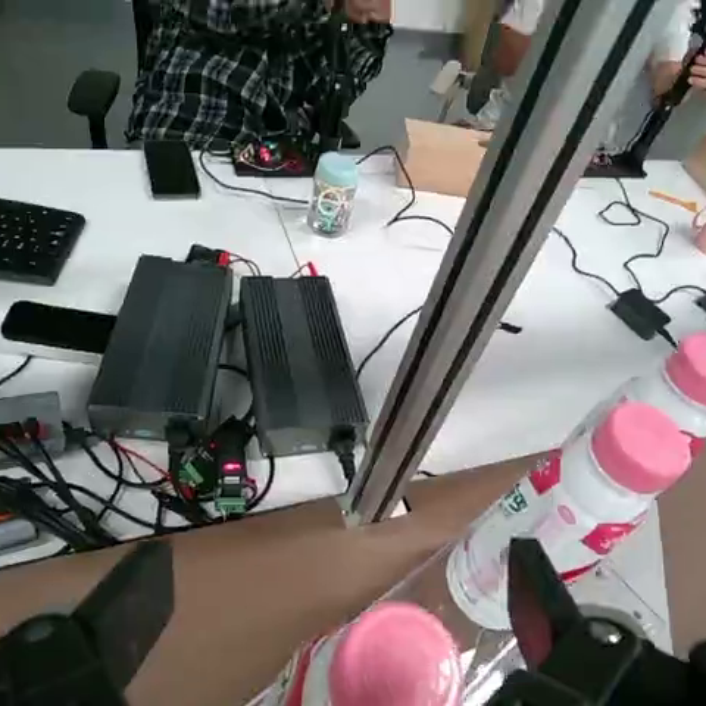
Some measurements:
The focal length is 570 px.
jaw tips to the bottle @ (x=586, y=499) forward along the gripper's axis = 11.3 cm.
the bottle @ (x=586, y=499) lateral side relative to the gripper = Right.
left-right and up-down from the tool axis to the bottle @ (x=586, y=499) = Right by 10.7 cm, then down by 2.9 cm.
